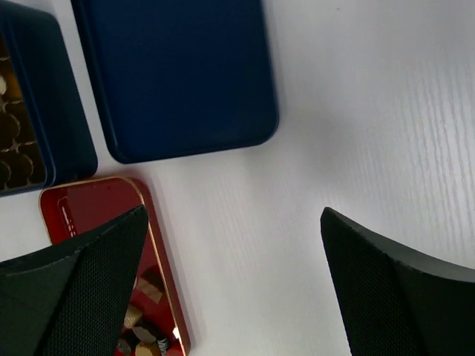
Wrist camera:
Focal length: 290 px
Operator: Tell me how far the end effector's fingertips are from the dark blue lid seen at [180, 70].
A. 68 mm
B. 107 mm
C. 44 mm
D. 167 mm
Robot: D. 167 mm
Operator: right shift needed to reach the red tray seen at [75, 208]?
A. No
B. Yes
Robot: A. No
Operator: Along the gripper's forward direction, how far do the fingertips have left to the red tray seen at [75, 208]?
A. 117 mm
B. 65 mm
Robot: A. 117 mm
